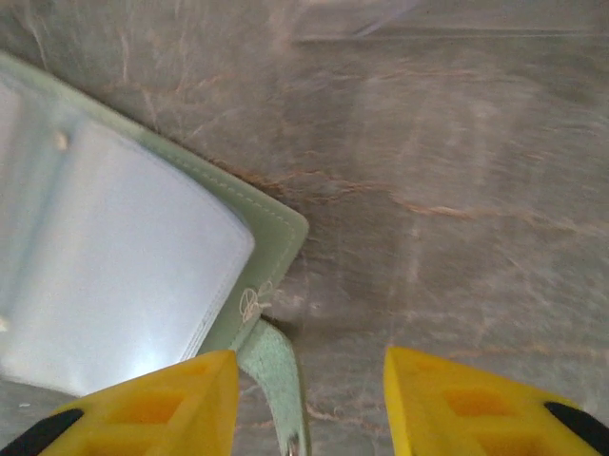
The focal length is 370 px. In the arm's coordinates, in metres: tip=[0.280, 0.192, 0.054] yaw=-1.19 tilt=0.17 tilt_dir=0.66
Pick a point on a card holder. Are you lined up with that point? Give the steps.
Card holder: pixel (125, 257)
Spot straight below the gripper: (314, 296)
Offset right in the image ≈ -0.064 m
Offset up in the image ≈ 0.014 m
Image right, in the arm's axes = (cos(yaw), sin(yaw)) = (cos(-1.19), sin(-1.19)) = (0.372, -0.928)
Image up, in the arm's axes = (-sin(yaw), cos(yaw)) = (0.928, 0.372)
Move = offset right * image right + offset up * image up = -0.064 * (0.372, -0.928) + 0.014 * (0.928, 0.372) = (-0.011, 0.065) m
Target = tip + move = (0.280, 0.192) + (-0.011, 0.065) = (0.269, 0.257) m
Distance to move = sqrt((-0.011)^2 + 0.065^2) = 0.066 m
Lined up (within 0.02 m)? 0.066 >= 0.02, so no
